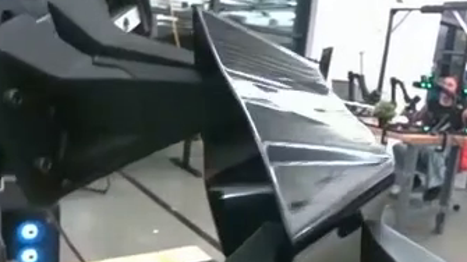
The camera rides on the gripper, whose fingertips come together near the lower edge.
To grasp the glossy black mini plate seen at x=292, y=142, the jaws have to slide left.
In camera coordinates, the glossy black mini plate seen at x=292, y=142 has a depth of 10 centimetres.
